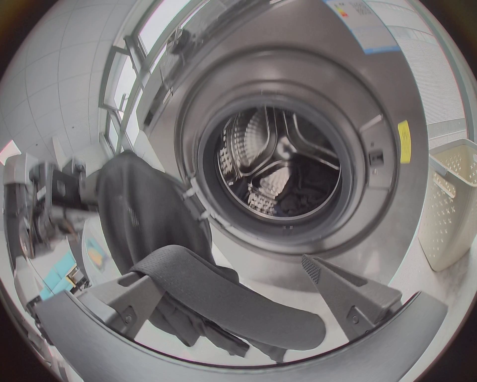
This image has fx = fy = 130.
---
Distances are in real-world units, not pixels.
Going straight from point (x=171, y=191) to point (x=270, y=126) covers 39.2 cm.
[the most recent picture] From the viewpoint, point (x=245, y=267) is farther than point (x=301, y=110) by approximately 32.3 cm.
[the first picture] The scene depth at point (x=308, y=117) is 14.4 cm.
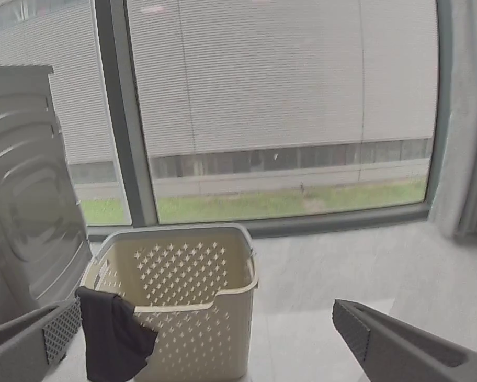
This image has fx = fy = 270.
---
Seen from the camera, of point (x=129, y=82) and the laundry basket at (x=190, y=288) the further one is point (x=129, y=82).
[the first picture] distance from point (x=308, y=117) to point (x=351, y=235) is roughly 22.7 cm
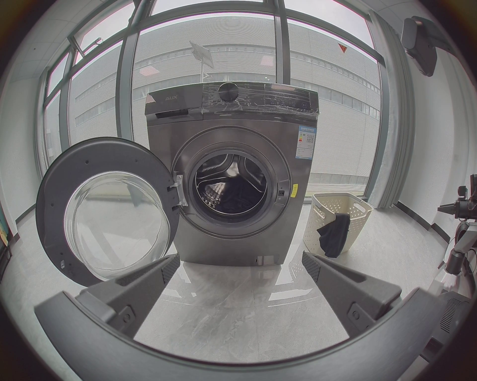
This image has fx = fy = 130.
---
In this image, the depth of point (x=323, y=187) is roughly 132.9 cm.
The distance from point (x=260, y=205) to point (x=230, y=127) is 32.5 cm.
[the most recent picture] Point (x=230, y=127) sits 37.6 cm from the camera.
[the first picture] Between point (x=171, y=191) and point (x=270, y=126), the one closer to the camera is point (x=171, y=191).
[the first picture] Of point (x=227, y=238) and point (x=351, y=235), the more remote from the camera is point (x=227, y=238).
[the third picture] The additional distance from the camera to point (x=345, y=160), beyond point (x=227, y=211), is 57.3 cm.
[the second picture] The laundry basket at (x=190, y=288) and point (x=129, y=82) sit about 80.2 cm from each other.
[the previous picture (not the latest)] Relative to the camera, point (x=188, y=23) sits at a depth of 95.1 cm.
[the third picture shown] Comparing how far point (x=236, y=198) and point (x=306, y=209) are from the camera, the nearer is point (x=236, y=198).
